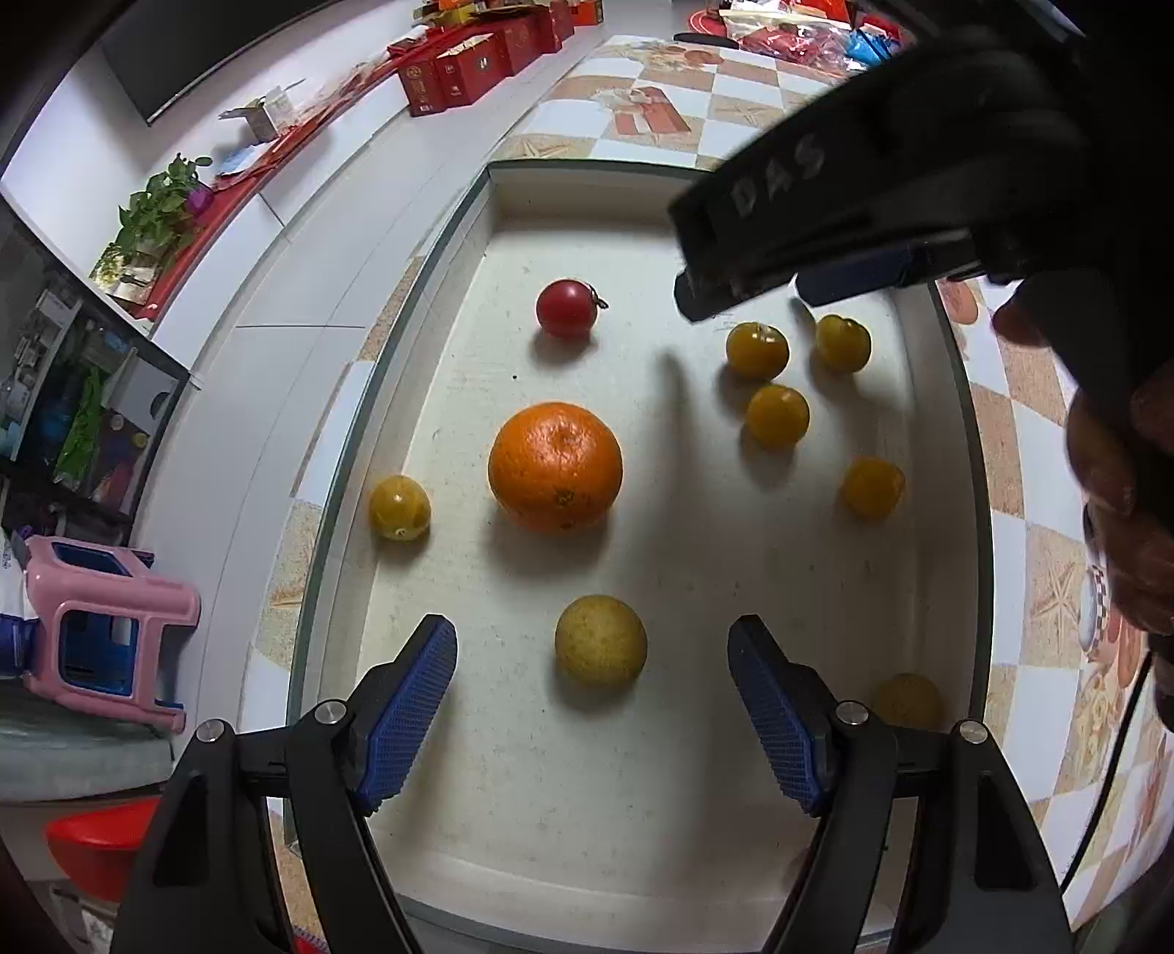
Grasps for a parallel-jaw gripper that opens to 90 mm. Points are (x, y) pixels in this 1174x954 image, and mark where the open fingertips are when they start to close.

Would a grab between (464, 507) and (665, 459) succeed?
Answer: Yes

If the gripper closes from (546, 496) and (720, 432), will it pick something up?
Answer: No

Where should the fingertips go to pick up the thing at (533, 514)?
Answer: [[474, 516], [652, 451]]

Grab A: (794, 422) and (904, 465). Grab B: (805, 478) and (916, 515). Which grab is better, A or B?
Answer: B

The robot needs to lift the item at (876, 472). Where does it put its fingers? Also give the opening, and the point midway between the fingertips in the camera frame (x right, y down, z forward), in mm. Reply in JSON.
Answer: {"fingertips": [[831, 442], [892, 548]], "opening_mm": 44, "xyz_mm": [96, -2, 139]}

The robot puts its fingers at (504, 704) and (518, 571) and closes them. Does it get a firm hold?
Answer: No

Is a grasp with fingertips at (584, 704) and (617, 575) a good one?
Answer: Yes

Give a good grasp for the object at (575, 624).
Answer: [[498, 621], [710, 657]]

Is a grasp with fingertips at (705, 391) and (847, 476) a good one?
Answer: No

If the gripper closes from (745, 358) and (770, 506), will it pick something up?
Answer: No

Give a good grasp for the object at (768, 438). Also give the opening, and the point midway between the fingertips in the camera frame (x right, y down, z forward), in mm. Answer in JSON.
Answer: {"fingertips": [[722, 393], [822, 464]], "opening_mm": 43, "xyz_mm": [63, -26, 148]}

